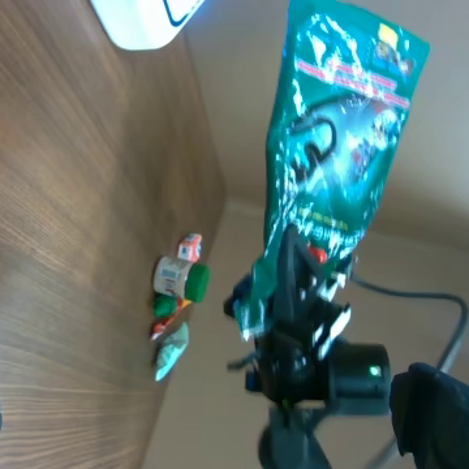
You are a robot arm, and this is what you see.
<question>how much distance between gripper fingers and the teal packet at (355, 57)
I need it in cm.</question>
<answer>Approx. 30.5 cm</answer>
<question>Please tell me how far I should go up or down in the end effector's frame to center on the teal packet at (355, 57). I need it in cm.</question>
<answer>Up by 5.3 cm</answer>
